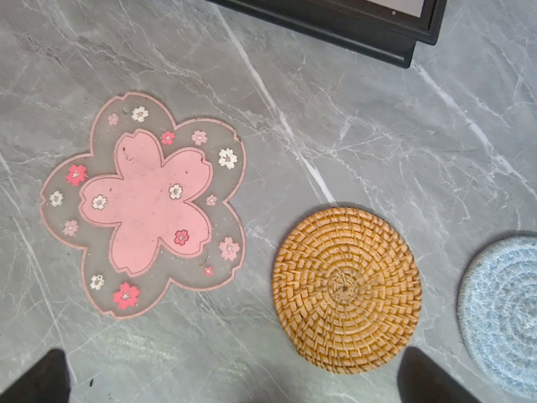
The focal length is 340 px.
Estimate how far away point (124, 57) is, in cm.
27.1
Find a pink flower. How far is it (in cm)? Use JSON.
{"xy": [126, 297], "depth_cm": 24.3}
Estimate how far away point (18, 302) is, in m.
0.24
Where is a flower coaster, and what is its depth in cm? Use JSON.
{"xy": [136, 199], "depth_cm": 25.4}
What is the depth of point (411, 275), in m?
0.25
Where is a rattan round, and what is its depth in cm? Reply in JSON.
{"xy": [345, 273], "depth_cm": 24.8}
